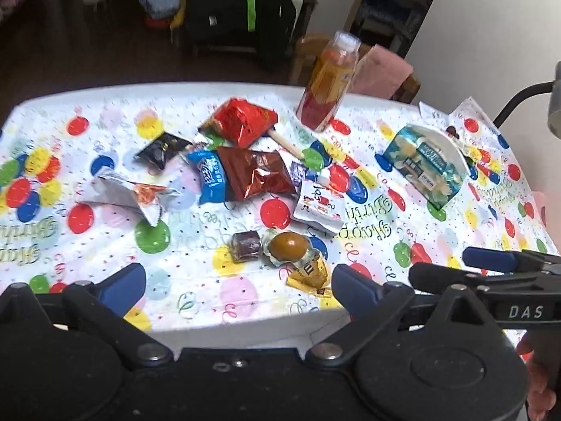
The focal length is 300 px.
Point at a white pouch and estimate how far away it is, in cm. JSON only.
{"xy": [317, 204], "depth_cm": 38.4}
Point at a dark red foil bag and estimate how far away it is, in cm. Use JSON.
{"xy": [257, 172], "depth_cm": 38.1}
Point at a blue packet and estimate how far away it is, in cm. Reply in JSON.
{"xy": [209, 174], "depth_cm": 39.1}
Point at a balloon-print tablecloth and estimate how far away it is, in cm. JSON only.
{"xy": [48, 228], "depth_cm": 32.6}
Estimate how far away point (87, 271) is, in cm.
30.9
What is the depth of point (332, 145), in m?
0.50
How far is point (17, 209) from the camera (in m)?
0.33
